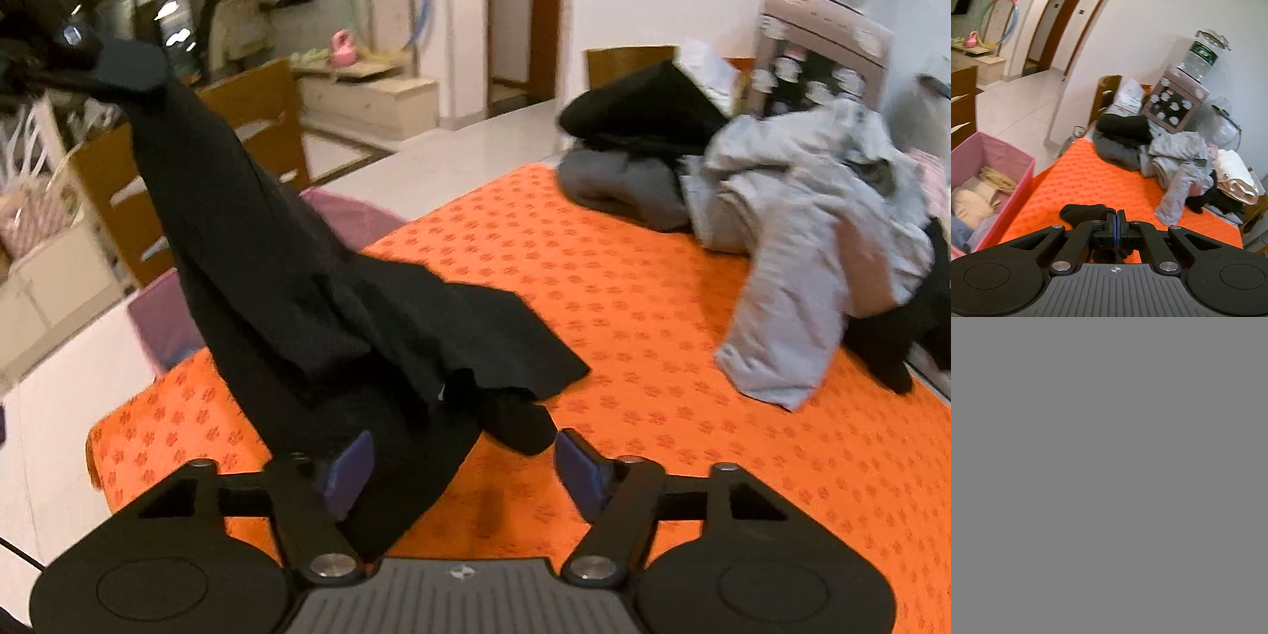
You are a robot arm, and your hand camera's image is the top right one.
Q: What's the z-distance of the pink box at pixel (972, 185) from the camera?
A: About 58.3cm
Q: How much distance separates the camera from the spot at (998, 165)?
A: About 65.4cm
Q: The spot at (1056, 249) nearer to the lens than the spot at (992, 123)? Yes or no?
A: Yes
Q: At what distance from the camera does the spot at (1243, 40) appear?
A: About 78.6cm
